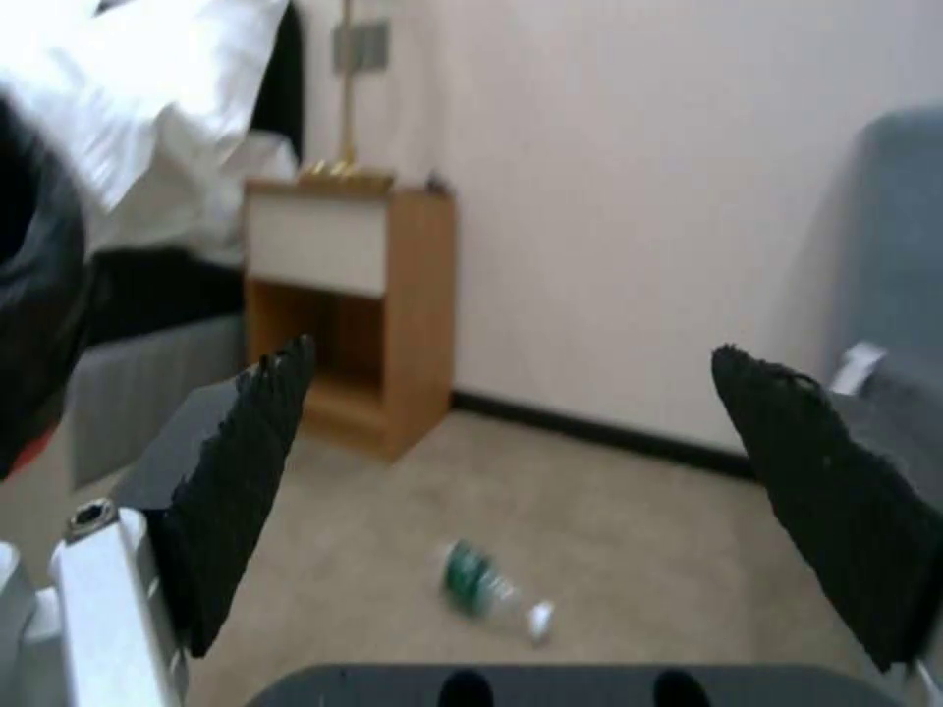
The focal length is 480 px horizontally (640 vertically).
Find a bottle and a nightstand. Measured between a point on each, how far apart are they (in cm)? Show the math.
Bottle: at (476, 587), depth ≈ 66.2 cm
Nightstand: at (352, 268), depth ≈ 100.6 cm
Difference in the image plane ≈ 46.0 cm
Depth difference = 100.6 - 66.2 = 34.4 cm
Total distance = sqrt(difference in the image plane^2 + depth difference^2) = sqrt(46.0^2 + 34.4^2) = 57.4 cm
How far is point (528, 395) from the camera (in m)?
1.249
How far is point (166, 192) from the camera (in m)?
0.900
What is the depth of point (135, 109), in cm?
83.7
